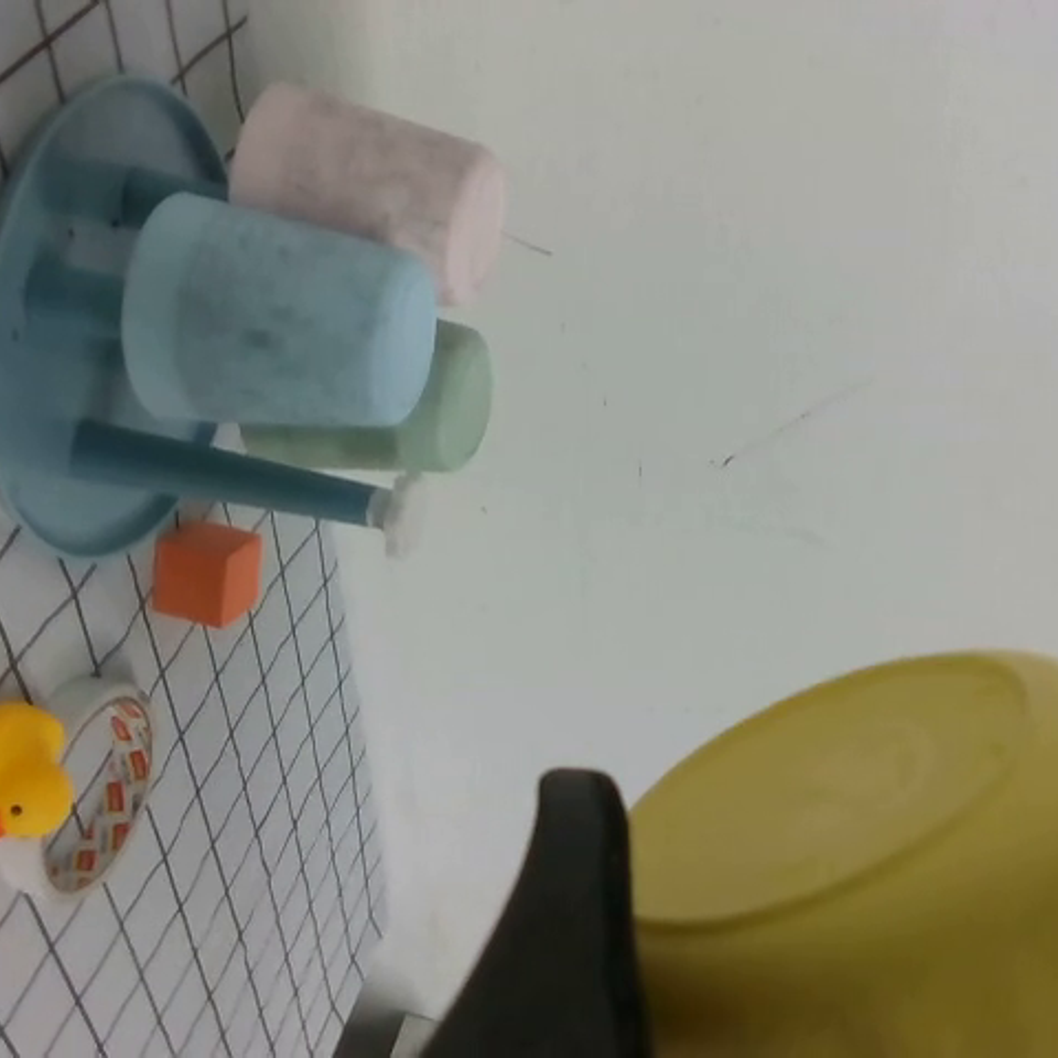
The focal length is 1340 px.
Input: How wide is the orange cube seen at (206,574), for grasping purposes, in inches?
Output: 1.9in
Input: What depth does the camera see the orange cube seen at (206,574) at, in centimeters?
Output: 55.9cm
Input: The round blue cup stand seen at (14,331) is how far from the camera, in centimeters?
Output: 43.3cm
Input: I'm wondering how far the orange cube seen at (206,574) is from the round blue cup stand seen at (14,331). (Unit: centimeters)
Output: 15.3cm
